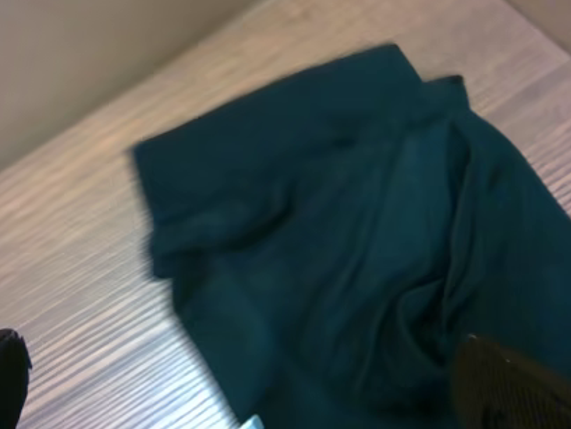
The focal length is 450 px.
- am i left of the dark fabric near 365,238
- yes
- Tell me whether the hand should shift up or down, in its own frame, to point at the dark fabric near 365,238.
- You'd move down.
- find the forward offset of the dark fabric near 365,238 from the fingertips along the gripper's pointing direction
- It's 15.7 cm.
